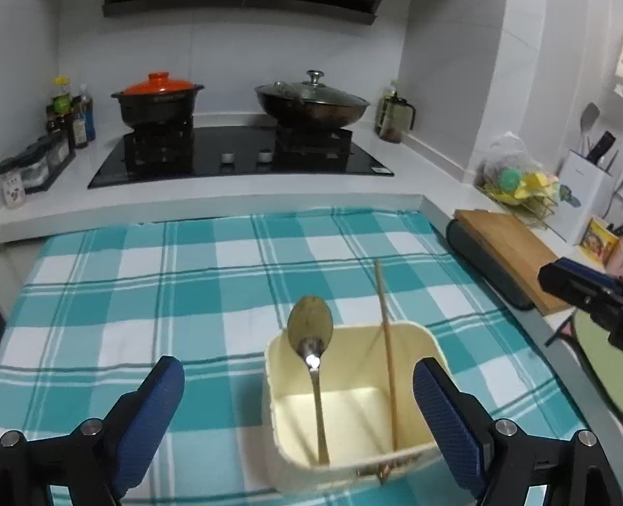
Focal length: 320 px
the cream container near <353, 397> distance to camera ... 0.35 meters
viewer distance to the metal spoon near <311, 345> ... 0.23 meters
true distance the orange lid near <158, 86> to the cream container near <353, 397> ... 0.78 meters
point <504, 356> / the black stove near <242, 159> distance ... 0.70 meters
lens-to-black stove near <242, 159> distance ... 0.75 meters
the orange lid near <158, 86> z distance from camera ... 0.65 meters
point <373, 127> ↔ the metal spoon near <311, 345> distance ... 1.17 meters
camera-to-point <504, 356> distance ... 0.43 meters
